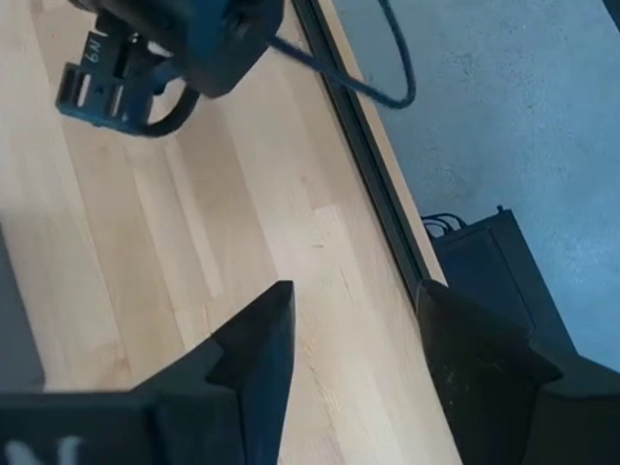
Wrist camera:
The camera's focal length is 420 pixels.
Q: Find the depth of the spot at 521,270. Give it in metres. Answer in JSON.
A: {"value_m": 0.720}
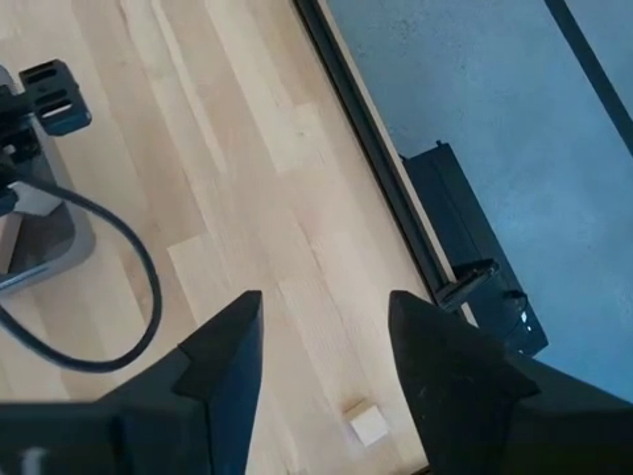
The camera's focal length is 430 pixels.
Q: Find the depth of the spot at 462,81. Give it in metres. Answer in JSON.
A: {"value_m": 1.461}
